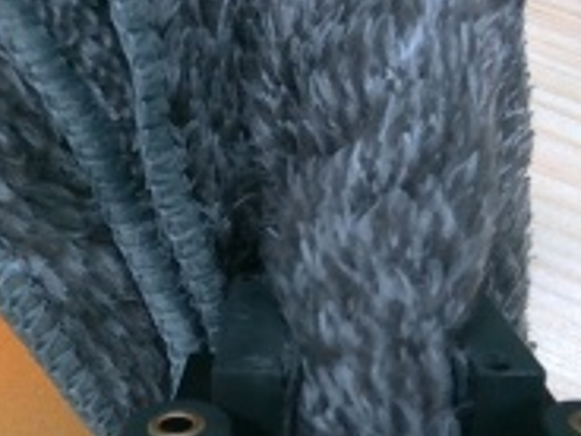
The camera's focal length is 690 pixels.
### Give me the depth of the surface at (67, 213).
1: 15 centimetres
2: 5 centimetres
3: 9 centimetres
3

### Give me the depth of the surface at (333, 1).
1: 16 centimetres
2: 32 centimetres
3: 63 centimetres
4: 8 centimetres
4

### Give me the depth of the surface at (285, 14).
1: 5 centimetres
2: 9 centimetres
2

